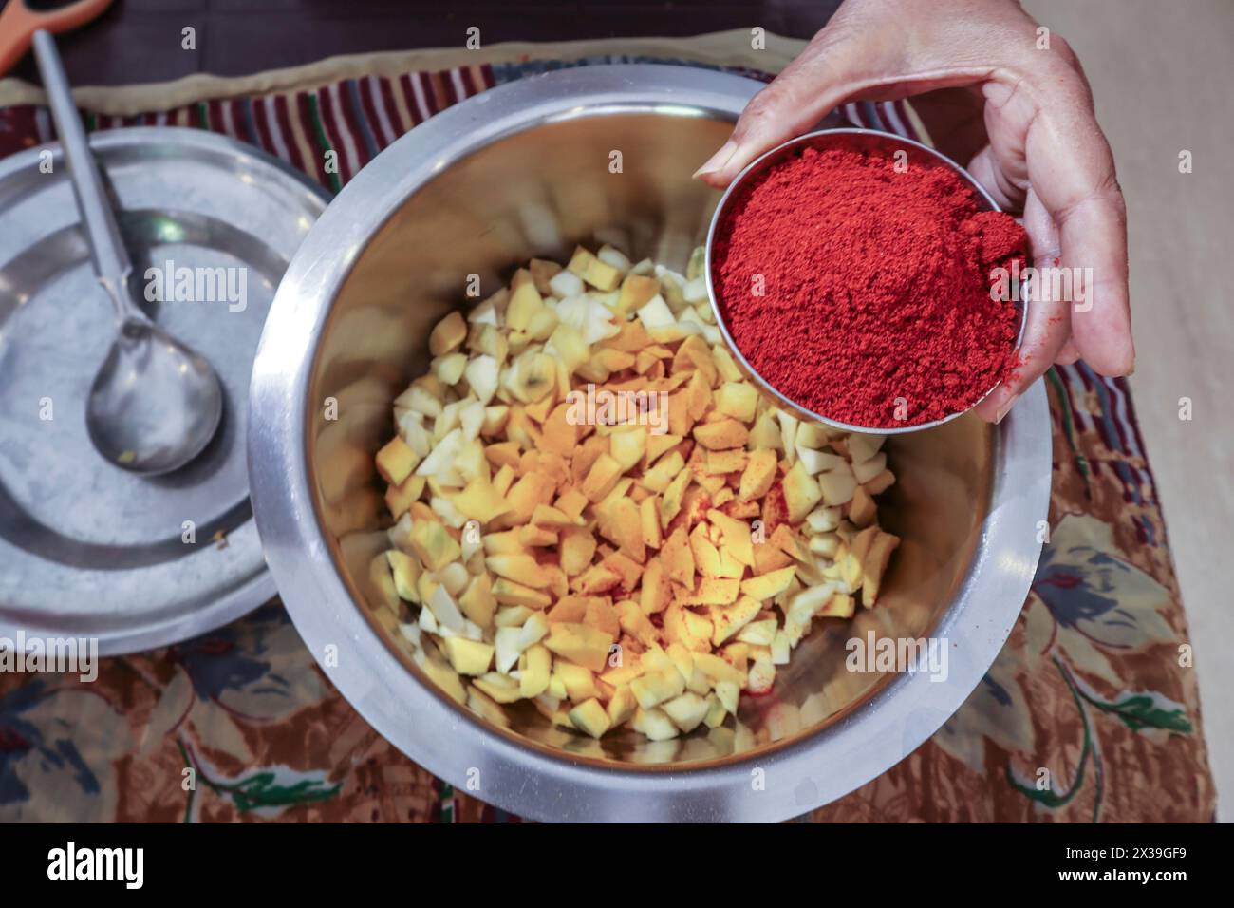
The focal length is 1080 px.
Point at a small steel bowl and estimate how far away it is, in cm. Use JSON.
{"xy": [847, 143], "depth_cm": 33.9}
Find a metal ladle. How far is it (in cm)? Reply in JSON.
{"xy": [140, 357], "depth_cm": 42.4}
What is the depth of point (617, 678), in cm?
36.2
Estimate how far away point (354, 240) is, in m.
0.34
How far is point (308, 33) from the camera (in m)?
0.50
